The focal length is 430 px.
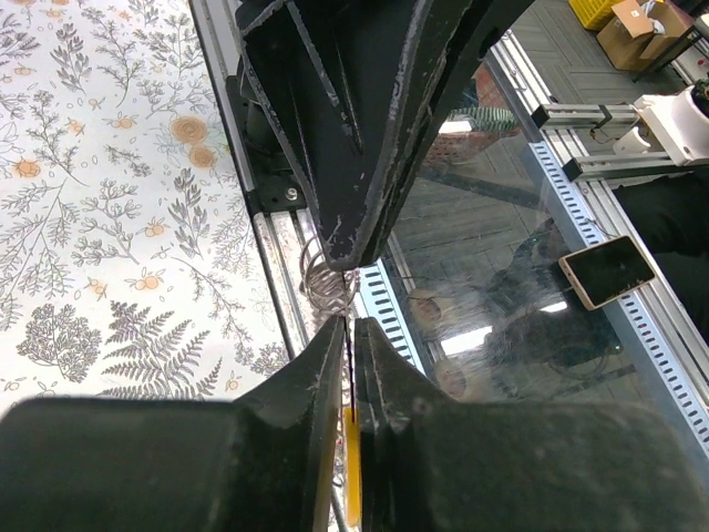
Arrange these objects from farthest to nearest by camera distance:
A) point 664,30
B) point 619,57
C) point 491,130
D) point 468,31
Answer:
point 619,57
point 664,30
point 491,130
point 468,31

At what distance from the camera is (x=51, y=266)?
383mm

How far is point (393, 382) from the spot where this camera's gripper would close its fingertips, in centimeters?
6.3

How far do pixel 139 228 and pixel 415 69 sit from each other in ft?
1.28

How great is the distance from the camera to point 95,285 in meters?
0.39

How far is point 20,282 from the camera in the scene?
0.37m

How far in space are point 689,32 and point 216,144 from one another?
10.436 feet

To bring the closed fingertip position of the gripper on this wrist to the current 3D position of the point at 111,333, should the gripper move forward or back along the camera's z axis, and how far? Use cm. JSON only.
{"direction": "forward", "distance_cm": 22.6}

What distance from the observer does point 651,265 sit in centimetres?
64.8

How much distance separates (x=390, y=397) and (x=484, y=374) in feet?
1.42

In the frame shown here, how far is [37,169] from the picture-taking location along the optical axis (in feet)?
1.37

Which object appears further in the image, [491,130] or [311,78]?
[491,130]

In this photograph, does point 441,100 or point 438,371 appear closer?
point 441,100

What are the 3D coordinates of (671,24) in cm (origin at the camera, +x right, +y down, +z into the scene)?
(189.4, -148.8, 256.8)

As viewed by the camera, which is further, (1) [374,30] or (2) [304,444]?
(1) [374,30]

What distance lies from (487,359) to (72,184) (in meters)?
0.47

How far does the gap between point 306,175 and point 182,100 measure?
0.45 m

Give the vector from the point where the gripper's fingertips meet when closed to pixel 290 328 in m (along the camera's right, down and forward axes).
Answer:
(-0.063, 0.038, 0.281)

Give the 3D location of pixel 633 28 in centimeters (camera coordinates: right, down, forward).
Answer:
(169.1, -149.5, 261.0)

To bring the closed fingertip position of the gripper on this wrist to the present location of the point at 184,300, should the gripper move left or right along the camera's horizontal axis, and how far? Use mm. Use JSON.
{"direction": "left", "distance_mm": 161}

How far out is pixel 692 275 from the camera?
0.76 m

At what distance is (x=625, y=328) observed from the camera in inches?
23.25

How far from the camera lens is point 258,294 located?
0.43 meters

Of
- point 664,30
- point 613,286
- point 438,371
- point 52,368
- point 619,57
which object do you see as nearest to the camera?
point 52,368

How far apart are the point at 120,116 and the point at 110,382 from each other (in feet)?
0.96

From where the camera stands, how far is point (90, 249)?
0.40 metres

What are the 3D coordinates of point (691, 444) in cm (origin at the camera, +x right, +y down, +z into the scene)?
(42.2, 21.8, 53.7)
